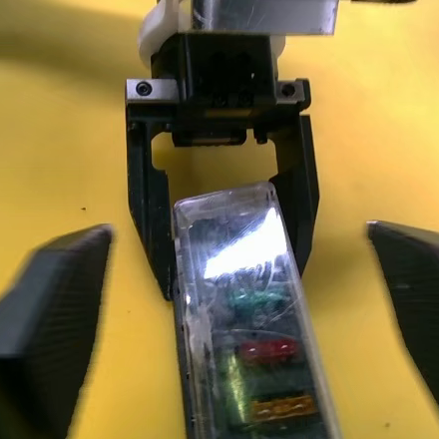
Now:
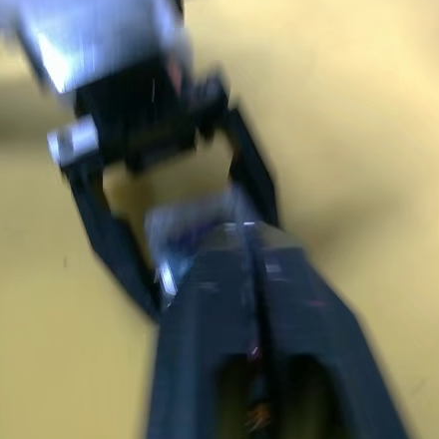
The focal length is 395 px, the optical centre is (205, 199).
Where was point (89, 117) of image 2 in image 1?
[172, 75]
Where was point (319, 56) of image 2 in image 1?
[369, 98]
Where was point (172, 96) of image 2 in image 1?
[259, 88]
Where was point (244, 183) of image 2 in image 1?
[290, 192]
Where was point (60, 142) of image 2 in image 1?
[137, 91]
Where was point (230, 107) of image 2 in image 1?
[300, 118]
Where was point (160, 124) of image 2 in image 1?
[238, 110]
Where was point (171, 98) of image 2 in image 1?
[258, 89]
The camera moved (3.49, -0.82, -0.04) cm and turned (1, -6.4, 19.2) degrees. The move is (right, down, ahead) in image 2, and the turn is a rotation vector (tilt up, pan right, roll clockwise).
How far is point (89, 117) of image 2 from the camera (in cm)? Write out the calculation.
In image 1: (172, 75)
Lens distortion: small
With the camera's turn undone = (172, 75) rotated by (-1, 6.4, -19.2) degrees = (178, 94)
Parallax in x = 178 - 89 = 89 px
Pixels from centre = 178 - 205 = -27 px
Depth = (focal length * move right - pixels from centre * move ahead) / parallax = (395 * 3.49 - (-27) * (-0.04)) / 89 = (1378.55 - 1.08) / 89 = 1377.47 / 89 = 15.5 cm
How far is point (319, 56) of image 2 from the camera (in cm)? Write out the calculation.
In image 1: (369, 98)
Lens distortion: small
With the camera's turn undone = (369, 98) rotated by (-1, 6.4, -19.2) degrees = (377, 43)
Parallax in x = 377 - 319 = 58 px
Pixels from centre = 377 - 205 = 172 px
Depth = (focal length * move right - pixels from centre * move ahead) / parallax = (395 * 3.49 - 172 * (-0.04)) / 58 = (1378.55 - (-6.88)) / 58 = 1385.43 / 58 = 23.9 cm
